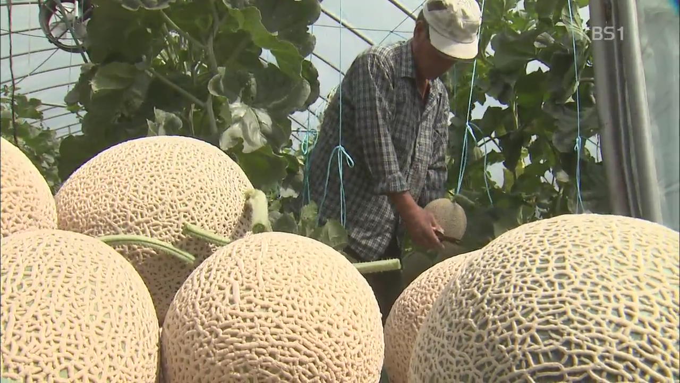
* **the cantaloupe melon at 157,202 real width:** 6 in
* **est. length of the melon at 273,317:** 6 in
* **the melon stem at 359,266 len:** 6 in
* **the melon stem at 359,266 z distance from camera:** 29 in
